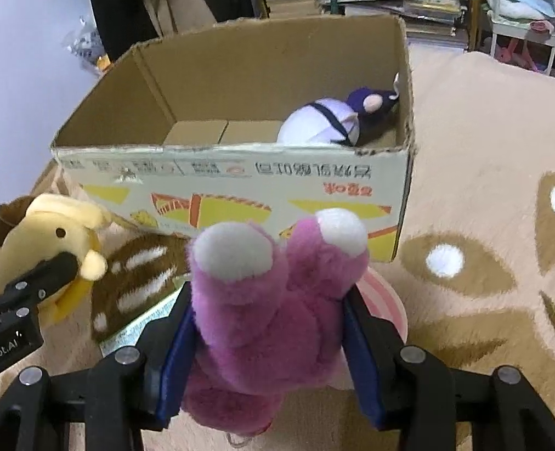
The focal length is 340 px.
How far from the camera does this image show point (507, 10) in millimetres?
556

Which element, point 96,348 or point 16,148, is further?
point 16,148

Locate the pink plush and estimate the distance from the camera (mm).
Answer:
[271, 306], 94 mm

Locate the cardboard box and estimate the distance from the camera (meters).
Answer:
[238,169], 0.170 meters

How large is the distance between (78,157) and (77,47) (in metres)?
1.026

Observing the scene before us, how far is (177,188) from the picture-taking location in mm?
200

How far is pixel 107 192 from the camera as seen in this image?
0.763ft

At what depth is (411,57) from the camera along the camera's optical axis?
0.361 m

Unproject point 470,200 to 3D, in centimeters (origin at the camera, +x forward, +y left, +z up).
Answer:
(23.7, -15.3, 1.8)

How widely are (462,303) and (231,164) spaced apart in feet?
0.566

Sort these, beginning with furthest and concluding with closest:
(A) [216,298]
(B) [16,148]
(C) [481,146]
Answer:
(B) [16,148]
(C) [481,146]
(A) [216,298]

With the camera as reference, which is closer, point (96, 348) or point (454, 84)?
point (96, 348)

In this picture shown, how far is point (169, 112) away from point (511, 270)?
0.354m

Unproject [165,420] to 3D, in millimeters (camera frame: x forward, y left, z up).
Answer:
(64, 25, -44)

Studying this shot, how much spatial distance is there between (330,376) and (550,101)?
389 millimetres

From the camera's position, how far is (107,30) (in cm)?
84.7

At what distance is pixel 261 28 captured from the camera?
237mm

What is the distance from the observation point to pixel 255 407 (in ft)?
0.356

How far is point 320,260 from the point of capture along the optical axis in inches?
3.94
